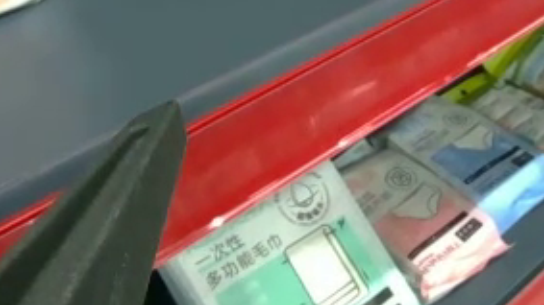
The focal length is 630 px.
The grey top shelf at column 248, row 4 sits 11.4 inches from the camera.
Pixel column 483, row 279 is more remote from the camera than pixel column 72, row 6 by 13.4 inches.
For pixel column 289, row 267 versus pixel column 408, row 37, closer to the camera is pixel column 408, row 37.
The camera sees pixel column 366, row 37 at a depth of 10.7 inches.
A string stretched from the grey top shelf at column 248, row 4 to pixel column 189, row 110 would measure 2.9 inches.
